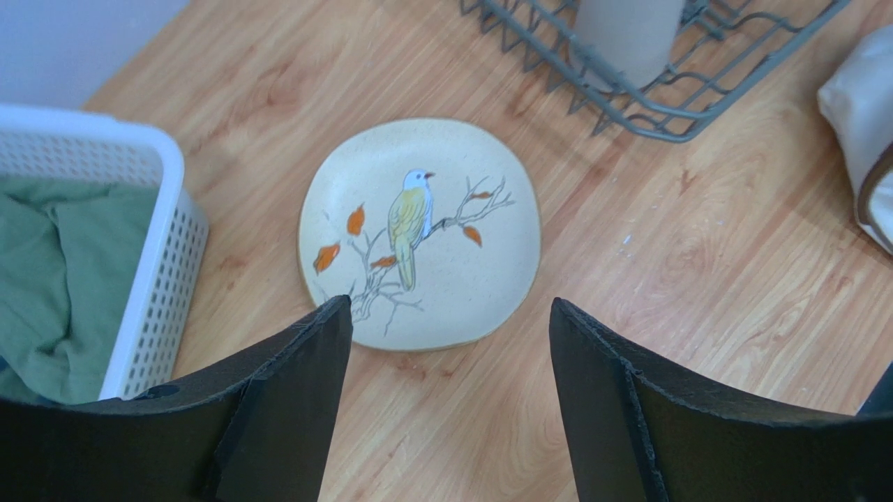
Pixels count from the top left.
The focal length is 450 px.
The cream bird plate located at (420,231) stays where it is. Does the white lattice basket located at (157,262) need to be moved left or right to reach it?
right
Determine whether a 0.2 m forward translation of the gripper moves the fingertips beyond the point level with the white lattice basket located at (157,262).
yes
